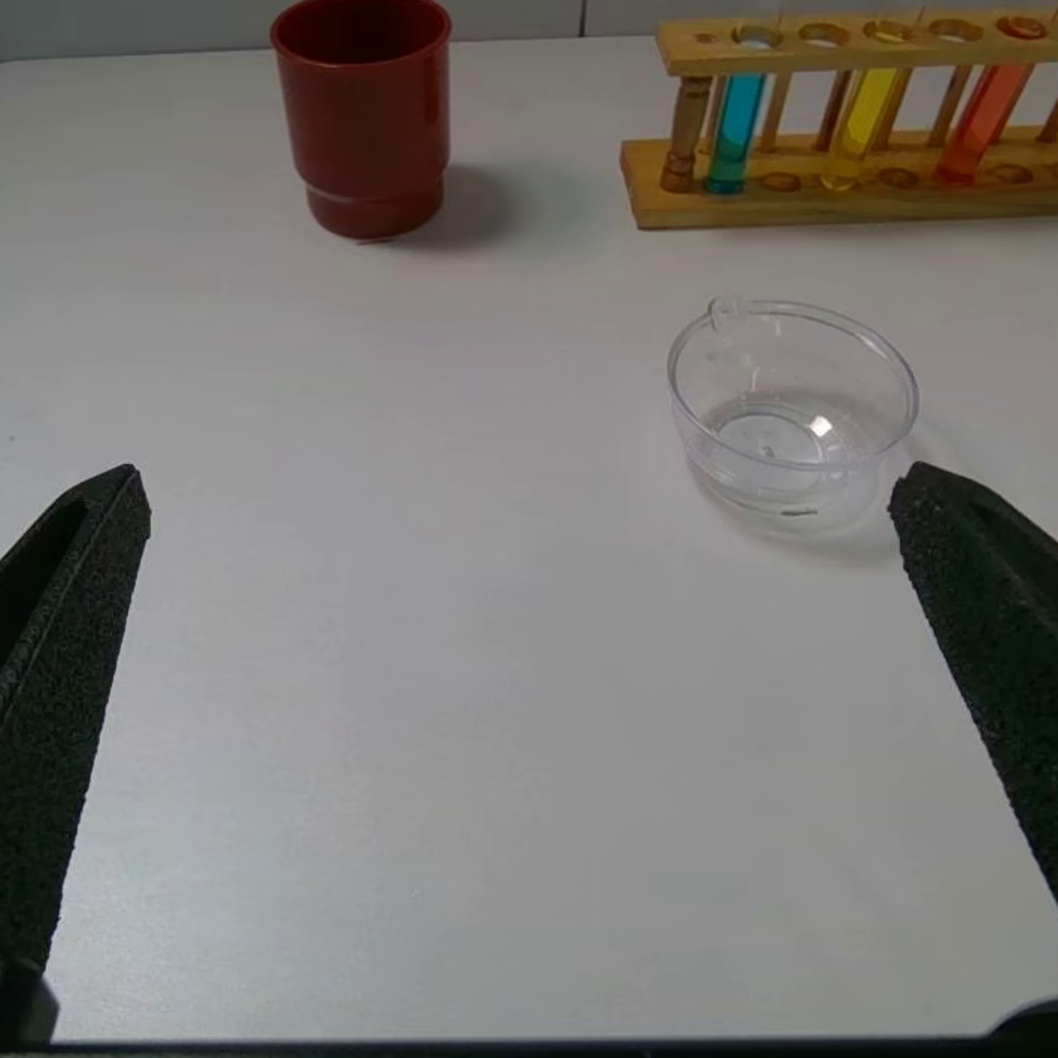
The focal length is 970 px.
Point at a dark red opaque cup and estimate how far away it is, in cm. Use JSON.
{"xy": [382, 167], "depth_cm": 44.7}
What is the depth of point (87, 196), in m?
0.51
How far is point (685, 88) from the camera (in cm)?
43.4
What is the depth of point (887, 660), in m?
0.32
